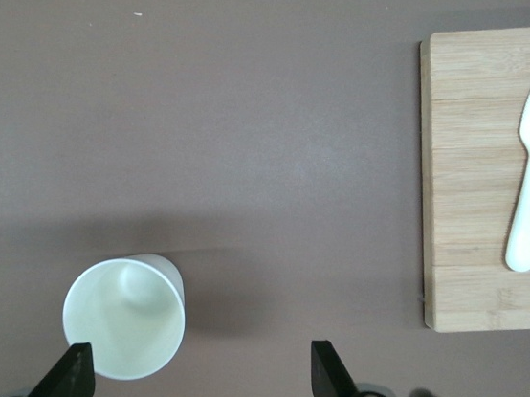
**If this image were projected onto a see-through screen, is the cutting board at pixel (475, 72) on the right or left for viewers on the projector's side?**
right

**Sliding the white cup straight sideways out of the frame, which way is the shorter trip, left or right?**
left

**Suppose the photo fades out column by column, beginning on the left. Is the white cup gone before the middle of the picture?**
yes

